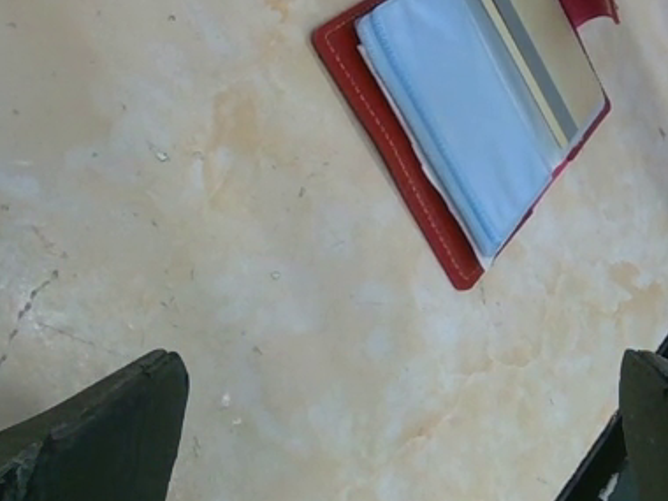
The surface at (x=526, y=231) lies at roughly 0.308 meters from the camera.
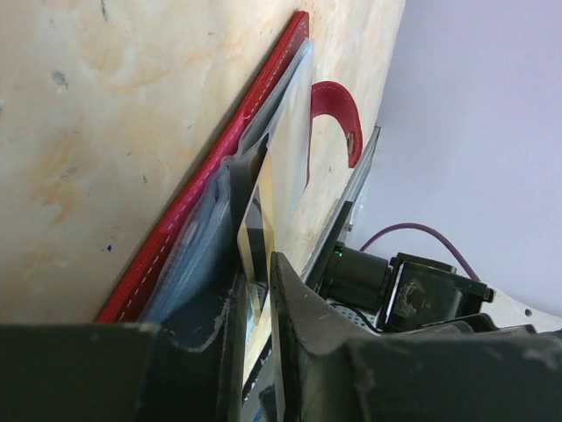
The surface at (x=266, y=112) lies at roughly 0.127 meters from the camera.
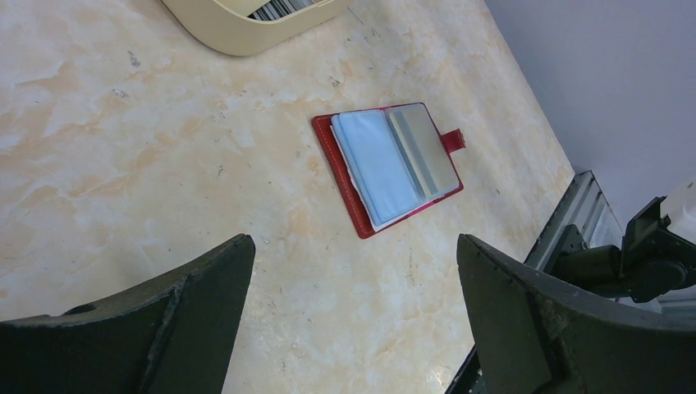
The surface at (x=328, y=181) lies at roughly 0.274 meters from the camera.
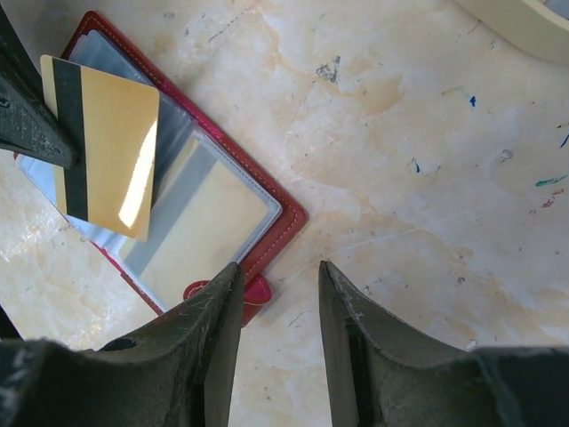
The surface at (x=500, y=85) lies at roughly 0.152 meters from the camera.
